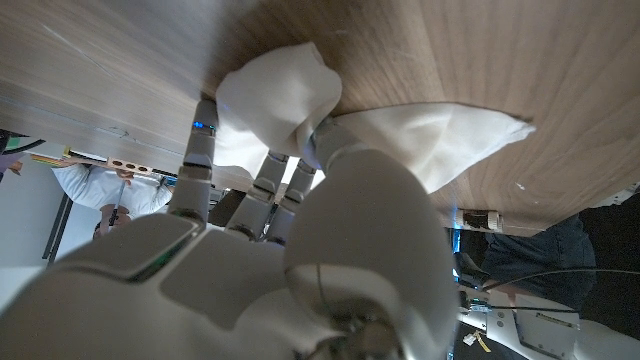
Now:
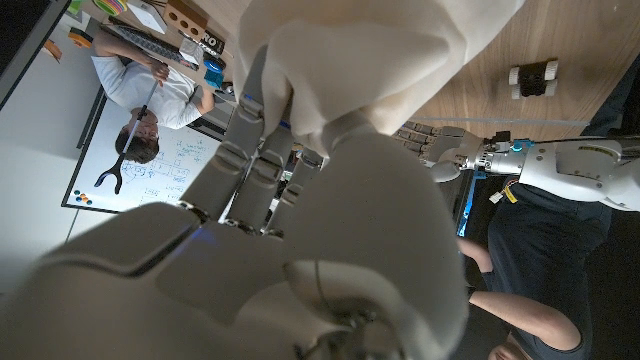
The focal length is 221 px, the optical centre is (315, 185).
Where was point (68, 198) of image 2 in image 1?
out of view
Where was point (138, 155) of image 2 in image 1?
hidden
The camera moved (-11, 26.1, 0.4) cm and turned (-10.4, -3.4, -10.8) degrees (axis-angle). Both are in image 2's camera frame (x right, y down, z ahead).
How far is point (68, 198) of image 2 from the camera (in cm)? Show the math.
Match in image 1: out of view, so can't triangulate
Estimated depth ≈ 140.9 cm
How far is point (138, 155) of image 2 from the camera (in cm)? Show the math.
Match in image 1: hidden, so can't triangulate
Estimated depth ≈ 137.9 cm
